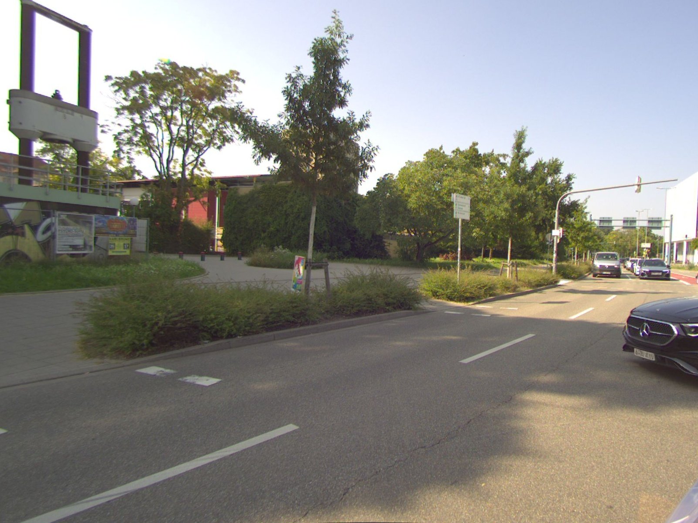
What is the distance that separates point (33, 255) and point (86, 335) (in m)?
9.68

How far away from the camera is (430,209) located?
27.7 meters

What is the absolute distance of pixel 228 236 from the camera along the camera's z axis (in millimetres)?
35694

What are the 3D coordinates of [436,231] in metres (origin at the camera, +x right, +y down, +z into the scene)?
(6.56, -2.15, 31.93)

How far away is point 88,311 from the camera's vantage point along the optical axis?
6096 mm

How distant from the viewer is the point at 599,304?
13023mm

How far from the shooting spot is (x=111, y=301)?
651 centimetres

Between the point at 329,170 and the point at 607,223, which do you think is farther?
the point at 607,223

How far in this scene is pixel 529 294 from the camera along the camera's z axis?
53.4ft

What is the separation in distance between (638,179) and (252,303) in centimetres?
2486

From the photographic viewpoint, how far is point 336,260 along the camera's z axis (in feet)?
105

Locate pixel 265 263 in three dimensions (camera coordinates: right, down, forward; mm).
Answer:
(-4328, 102, 23026)

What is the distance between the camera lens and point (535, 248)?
70462 millimetres

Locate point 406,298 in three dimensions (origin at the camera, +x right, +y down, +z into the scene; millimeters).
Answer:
(1475, 900, 10899)

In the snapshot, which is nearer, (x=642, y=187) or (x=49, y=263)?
(x=49, y=263)

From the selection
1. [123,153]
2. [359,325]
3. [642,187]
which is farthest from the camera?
[123,153]

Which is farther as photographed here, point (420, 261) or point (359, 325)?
point (420, 261)

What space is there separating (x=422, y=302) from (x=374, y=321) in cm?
293

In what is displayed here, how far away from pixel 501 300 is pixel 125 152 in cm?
3599

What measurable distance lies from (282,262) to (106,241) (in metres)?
8.64

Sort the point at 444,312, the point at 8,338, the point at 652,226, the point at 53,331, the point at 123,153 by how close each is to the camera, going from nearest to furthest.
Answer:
the point at 8,338
the point at 53,331
the point at 444,312
the point at 123,153
the point at 652,226

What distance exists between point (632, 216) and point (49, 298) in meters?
73.3

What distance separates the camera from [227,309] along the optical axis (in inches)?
280
